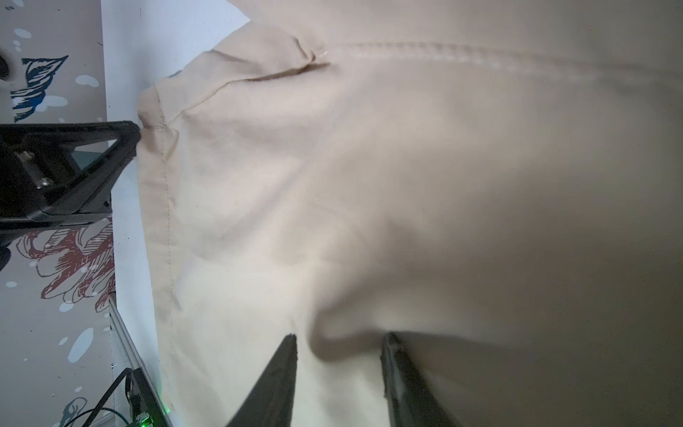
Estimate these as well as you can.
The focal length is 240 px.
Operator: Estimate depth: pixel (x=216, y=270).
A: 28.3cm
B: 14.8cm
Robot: B
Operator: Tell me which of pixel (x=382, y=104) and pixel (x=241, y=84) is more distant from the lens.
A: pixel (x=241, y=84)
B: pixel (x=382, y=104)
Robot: A
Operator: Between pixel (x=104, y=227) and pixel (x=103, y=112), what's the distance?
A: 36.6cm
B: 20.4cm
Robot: B
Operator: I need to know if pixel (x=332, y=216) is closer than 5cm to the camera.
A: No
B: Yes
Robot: A
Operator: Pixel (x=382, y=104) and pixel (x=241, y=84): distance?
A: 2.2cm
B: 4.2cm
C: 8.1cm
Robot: C
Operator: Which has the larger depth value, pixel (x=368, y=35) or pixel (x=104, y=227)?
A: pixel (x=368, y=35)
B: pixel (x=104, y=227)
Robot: B
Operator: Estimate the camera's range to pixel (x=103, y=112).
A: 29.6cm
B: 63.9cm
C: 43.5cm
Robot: C
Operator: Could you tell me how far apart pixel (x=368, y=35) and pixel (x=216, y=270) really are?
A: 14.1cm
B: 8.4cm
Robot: A
